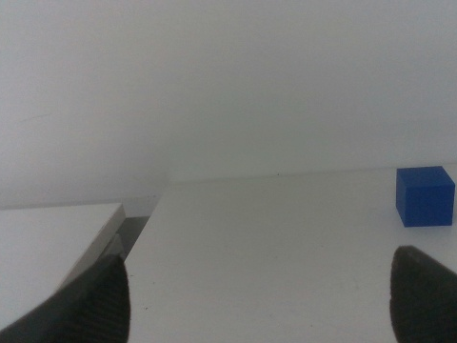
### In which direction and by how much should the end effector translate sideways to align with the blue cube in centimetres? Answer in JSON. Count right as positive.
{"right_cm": 19.0}

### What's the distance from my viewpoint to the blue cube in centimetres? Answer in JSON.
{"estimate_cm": 46.8}

